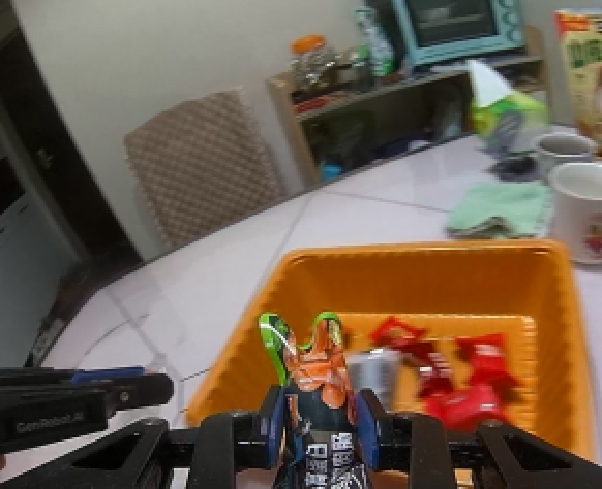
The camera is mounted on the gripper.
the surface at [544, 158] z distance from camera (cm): 41.5
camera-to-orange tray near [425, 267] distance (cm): 33.4
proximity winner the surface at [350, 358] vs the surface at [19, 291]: surface at [350, 358]
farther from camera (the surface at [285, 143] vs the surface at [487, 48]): surface at [285, 143]
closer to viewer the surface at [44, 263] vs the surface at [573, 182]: surface at [573, 182]
